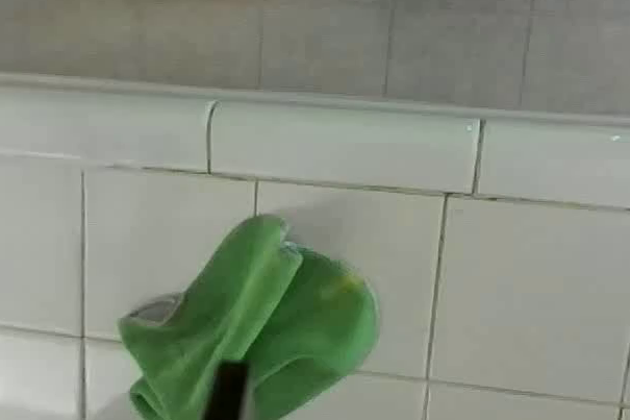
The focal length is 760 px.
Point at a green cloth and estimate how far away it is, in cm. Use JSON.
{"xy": [274, 310], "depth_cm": 46.5}
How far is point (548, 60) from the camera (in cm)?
130.0
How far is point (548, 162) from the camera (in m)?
0.420
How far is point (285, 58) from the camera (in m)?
1.395
